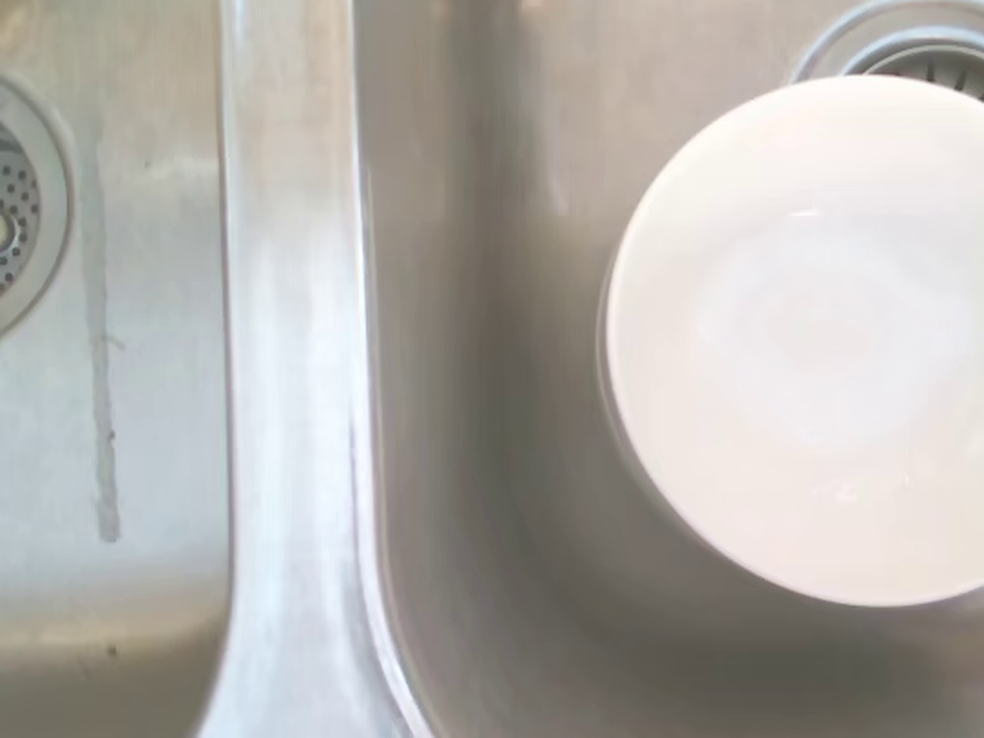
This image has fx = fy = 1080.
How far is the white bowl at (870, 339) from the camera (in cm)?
31.0
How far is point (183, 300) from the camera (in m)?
0.438
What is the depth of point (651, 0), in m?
0.446
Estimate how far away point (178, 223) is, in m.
0.440
